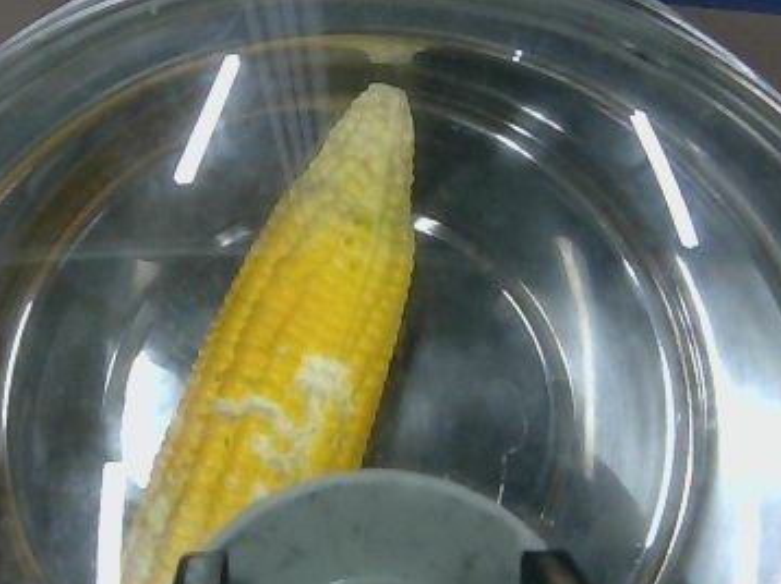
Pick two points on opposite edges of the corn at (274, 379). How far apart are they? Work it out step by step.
Actual size ≈ 4.5 cm
Endpoints: (202, 349), (373, 420)
Size in pixels = √((373 − 202)² + (420 − 349)²) = 185 px
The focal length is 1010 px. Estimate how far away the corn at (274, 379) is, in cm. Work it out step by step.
Depth = focal length × actual size / size in pixels = 1010 × 4.5 / 185 = 24.6 cm
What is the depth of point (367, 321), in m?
0.242
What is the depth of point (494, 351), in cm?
29.6
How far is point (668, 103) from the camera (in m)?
0.212
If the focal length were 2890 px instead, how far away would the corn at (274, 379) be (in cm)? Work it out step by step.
Depth = focal length × actual size / size in pixels = 2890 × 4.5 / 185 = 70.3 cm
